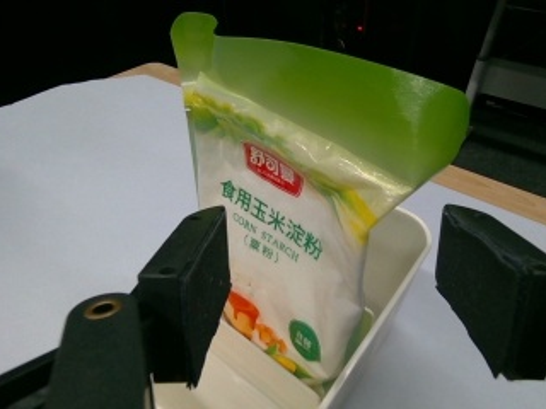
Need depth of the spot at pixel column 29, row 295 from the camera.
A) 309 mm
B) 190 mm
A
What depth would a depth sensor at the camera report for the spot at pixel column 425, row 234?
A) 222 mm
B) 455 mm
C) 109 mm
A
The spot at pixel column 169, row 108 is how far from the camera?
A) 294 mm
B) 1850 mm
C) 1002 mm
D) 543 mm
D
How far away does the spot at pixel column 536, row 207 sit from the point where this was shot?
A) 221 mm
B) 385 mm
C) 127 mm
D) 73 mm
B
the depth at the spot at pixel column 89, row 266?
A) 329 mm
B) 2400 mm
C) 638 mm
D) 1237 mm
A
How far from the camera would you say the spot at pixel column 357, row 164 is?
A) 403 mm
B) 137 mm
C) 80 mm
D) 235 mm
B
